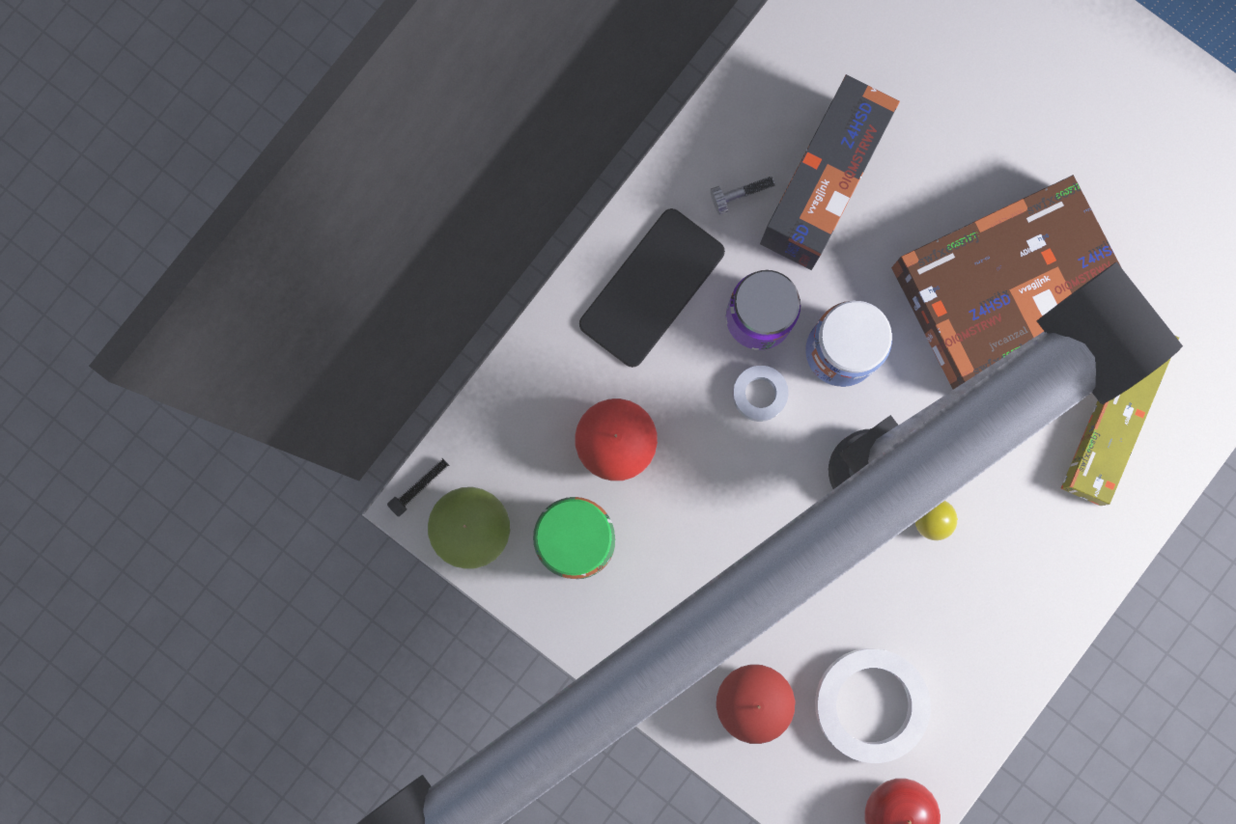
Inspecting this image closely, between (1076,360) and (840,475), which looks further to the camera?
(840,475)

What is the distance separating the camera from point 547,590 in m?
1.687

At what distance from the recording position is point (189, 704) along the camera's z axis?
2.420 meters

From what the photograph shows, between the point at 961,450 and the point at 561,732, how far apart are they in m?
0.316

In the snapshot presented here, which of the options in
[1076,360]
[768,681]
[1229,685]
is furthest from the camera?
[1229,685]

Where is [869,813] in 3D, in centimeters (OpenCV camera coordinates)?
(24.6, 39.4, 161.7)

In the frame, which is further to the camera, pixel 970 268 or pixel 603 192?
pixel 603 192

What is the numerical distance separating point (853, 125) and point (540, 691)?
3.600 ft

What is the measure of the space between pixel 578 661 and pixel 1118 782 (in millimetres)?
1096

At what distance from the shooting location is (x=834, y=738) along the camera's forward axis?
1647mm

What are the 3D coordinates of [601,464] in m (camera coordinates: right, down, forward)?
(-0.017, 0.052, 1.634)

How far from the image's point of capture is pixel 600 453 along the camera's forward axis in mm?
1629

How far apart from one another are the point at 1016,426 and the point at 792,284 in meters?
0.598

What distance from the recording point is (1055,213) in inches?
65.55

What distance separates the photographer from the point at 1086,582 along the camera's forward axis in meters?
1.687

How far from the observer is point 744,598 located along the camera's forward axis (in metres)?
1.064

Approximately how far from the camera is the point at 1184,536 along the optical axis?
8.015ft
